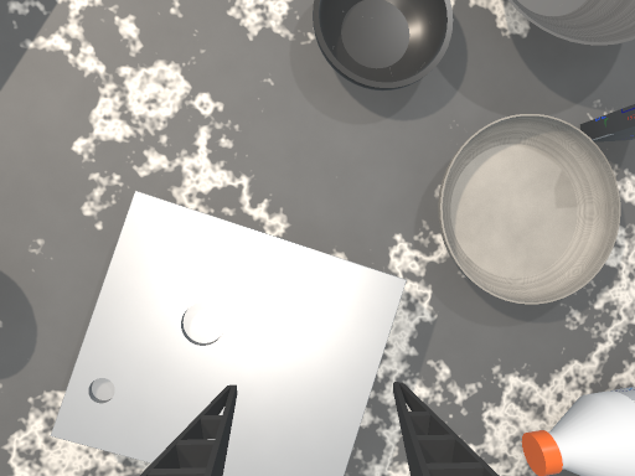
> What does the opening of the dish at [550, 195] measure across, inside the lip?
5.7 inches
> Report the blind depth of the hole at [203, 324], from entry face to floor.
0.3 inches
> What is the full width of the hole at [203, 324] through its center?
1.1 inches
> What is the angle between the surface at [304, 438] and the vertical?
90°
